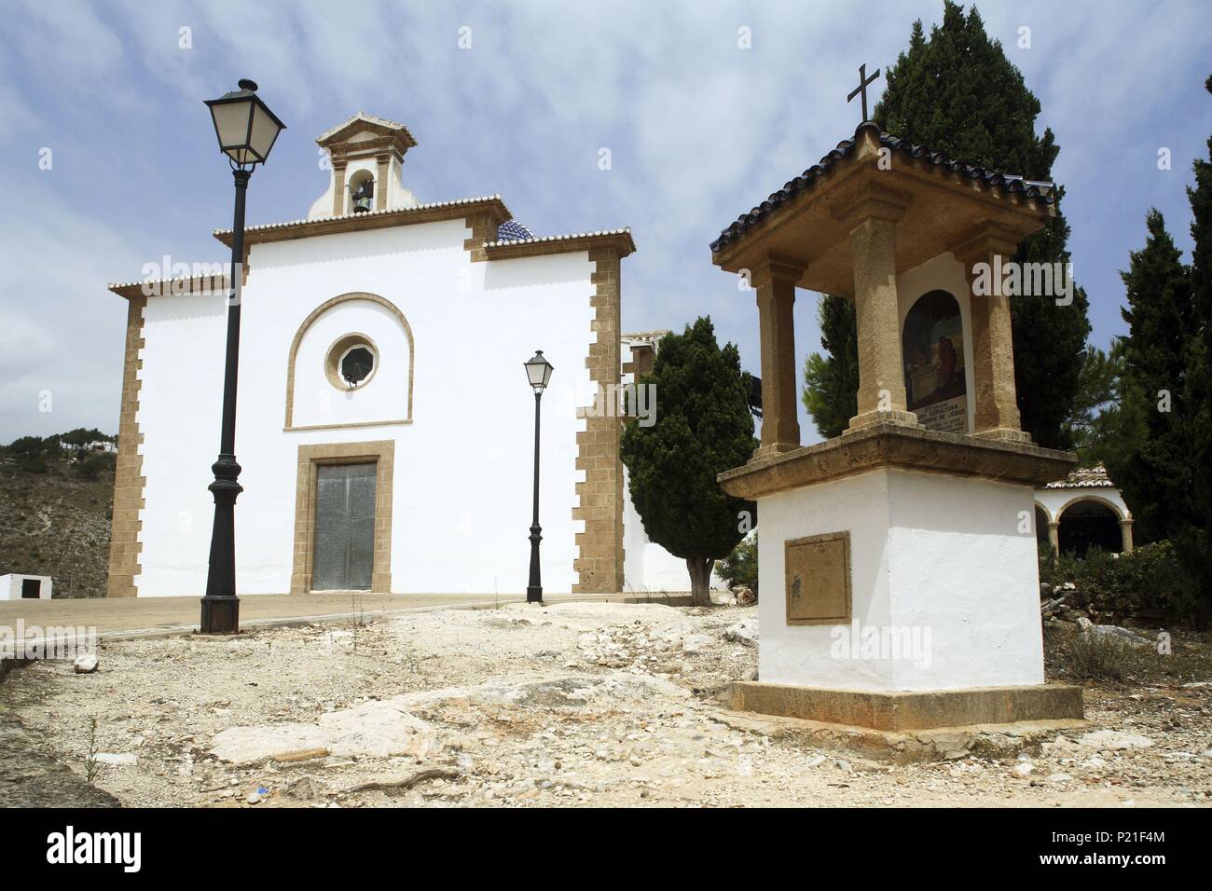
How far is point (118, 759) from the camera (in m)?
3.85
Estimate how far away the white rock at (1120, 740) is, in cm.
462.9
